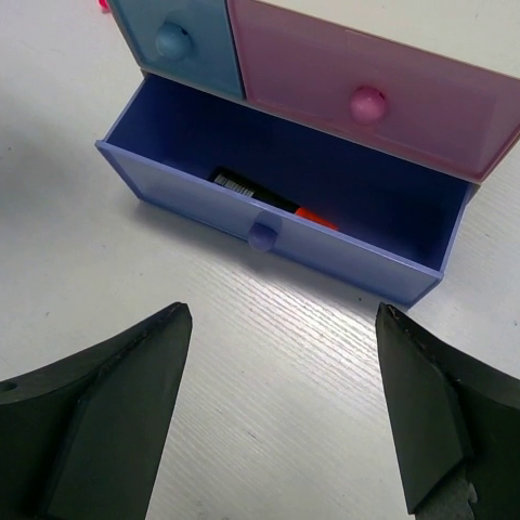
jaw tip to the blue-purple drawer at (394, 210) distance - 0.204 m
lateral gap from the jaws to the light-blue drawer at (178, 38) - 0.061 m to the left
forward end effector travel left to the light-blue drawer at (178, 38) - 0.157 m
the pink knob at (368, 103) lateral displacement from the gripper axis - 0.040 m to the right
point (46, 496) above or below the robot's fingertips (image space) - below
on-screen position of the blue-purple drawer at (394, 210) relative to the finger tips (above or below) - above
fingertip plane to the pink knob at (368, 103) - 0.117 m
